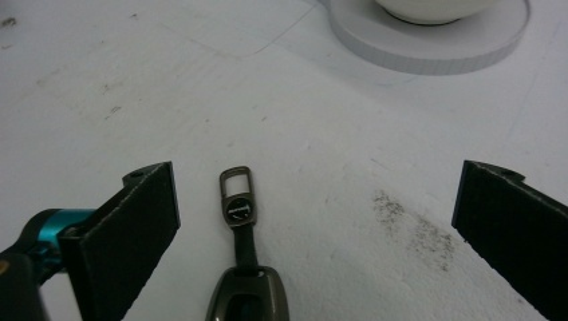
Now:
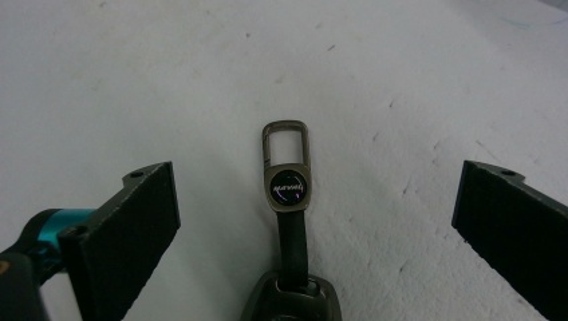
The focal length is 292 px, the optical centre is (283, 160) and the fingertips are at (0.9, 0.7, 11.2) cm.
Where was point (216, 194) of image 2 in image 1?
[188, 226]
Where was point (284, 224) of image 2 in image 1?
[238, 233]
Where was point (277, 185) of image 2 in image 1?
[231, 208]
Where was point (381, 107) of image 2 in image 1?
[302, 149]
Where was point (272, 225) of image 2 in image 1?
[230, 239]
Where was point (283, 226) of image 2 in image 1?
[237, 236]
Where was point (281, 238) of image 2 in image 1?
[236, 246]
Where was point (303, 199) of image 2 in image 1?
[250, 215]
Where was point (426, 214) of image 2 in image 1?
[344, 214]
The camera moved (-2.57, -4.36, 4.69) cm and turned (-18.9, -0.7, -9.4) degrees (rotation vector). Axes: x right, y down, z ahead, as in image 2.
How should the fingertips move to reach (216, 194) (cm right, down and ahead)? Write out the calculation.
Match in image 1: (188, 226)
Lens distortion: small
Corrected for the turn = (188, 226) rotated by (18.9, 0.7, 9.4) degrees = (191, 113)
Parallax in y = 113 - 194 = -81 px
Pixels from centre = 113 - 160 = -47 px
Depth = (focal length * move down - pixels from centre * move ahead) / parallax = (292 * (-4.36) - (-47) * 4.69) / (-81) = (-1273.12 - (-220.43)) / (-81) = -1052.69 / (-81) = 13.0 cm
Right of the camera = (x - centre x) * depth / focal length = (216 - 283) * 13.0 / 292 = -3.0 cm
Down from the camera = (y - centre y) * depth / focal length = (194 - 160) * 13.0 / 292 = 1.5 cm
From the fingertips = (right, down, depth) - fingertips = (-3.0, 1.5, 13.0) - (0.9, 0.7, 11.2) = (-3.9, 0.8, 1.8) cm
Would closing now pinch that exact spot? maybe
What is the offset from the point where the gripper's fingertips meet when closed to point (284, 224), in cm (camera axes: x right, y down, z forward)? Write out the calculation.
Match in image 1: (238, 233)
Lens distortion: small
Corrected for the turn = (238, 233) rotated by (18.9, 0.7, 9.4) degrees = (239, 128)
Parallax in y = 128 - 224 = -96 px
Pixels from centre = 128 - 160 = -32 px
Depth = (focal length * move down - pixels from centre * move ahead) / parallax = (292 * (-4.36) - (-32) * 4.69) / (-96) = (-1273.12 - (-150.08)) / (-96) = -1123.04 / (-96) = 11.7 cm
Right of the camera = (x - centre x) * depth / focal length = (284 - 283) * 11.7 / 292 = 0.0 cm
Down from the camera = (y - centre y) * depth / focal length = (224 - 160) * 11.7 / 292 = 2.6 cm
From the fingertips = (right, down, depth) - fingertips = (0.0, 2.6, 11.7) - (0.9, 0.7, 11.2) = (-0.9, 1.9, 0.5) cm
Would closing now pinch that exact spot? no
